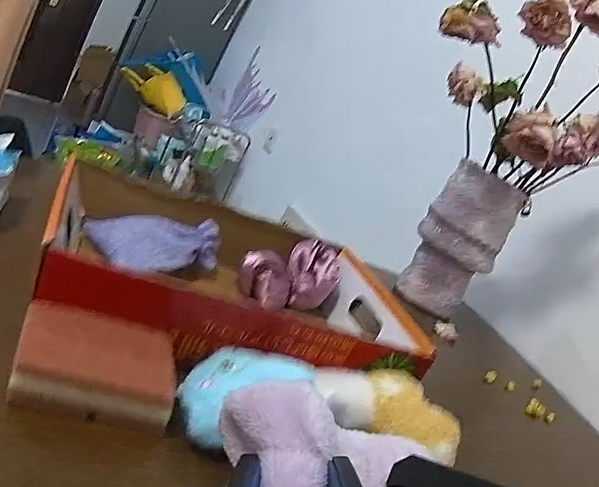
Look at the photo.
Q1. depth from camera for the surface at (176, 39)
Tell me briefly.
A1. 289.9 centimetres.

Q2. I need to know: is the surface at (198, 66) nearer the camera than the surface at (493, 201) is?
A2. nope

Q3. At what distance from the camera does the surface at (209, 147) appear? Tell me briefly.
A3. 208.2 centimetres from the camera.

